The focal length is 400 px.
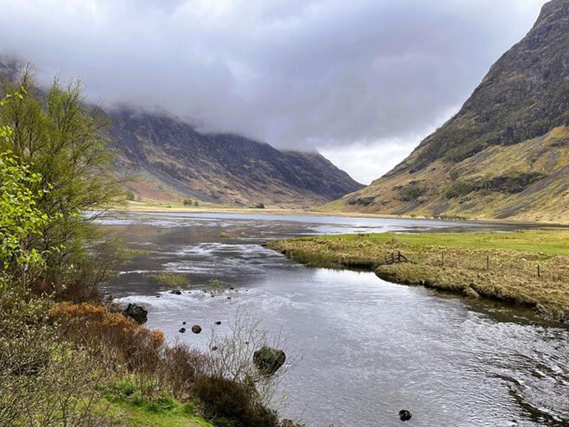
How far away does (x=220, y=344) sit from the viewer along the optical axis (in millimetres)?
20785

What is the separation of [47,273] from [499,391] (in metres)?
26.4

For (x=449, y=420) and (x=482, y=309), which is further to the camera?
(x=482, y=309)

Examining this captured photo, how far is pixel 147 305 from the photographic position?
31.9 m

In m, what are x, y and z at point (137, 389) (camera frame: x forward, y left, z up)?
(13.25, 4.83, -5.81)

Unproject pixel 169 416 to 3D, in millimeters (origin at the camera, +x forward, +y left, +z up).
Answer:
(12307, 3510, -6197)

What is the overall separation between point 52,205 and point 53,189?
1.68m

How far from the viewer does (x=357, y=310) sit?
32003 millimetres

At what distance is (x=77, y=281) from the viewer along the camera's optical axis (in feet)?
96.2

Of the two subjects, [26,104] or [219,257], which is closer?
[26,104]

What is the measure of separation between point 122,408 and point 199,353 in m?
7.13

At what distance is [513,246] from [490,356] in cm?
4239

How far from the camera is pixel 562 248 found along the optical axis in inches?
2191

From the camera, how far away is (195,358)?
1781 cm

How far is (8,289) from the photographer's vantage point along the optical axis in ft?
58.6

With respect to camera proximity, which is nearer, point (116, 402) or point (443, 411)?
point (116, 402)

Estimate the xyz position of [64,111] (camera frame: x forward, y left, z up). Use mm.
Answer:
(27575, 15118, 7004)

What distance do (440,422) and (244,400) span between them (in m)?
7.64

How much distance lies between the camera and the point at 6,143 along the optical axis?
2407 centimetres

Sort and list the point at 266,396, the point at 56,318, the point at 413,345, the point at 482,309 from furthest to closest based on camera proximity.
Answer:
the point at 482,309
the point at 413,345
the point at 56,318
the point at 266,396

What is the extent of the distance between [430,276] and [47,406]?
41.5m

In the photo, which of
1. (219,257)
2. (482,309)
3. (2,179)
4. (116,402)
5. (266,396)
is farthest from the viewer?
(219,257)

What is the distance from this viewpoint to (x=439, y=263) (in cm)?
5006
